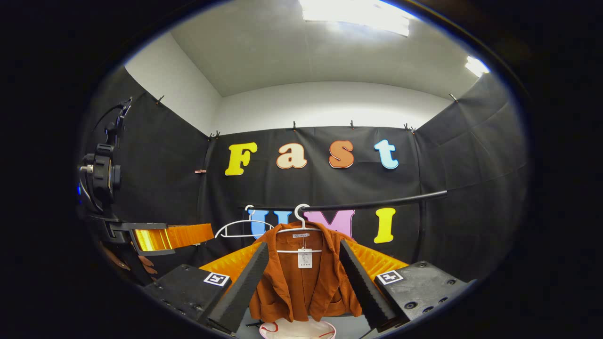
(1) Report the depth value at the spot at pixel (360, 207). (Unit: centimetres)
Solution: Estimated at 34.8 centimetres.
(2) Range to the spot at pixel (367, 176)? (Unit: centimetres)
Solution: I'd say 104.5 centimetres.
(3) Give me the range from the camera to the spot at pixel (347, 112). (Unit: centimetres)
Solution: 170.6 centimetres, roughly.
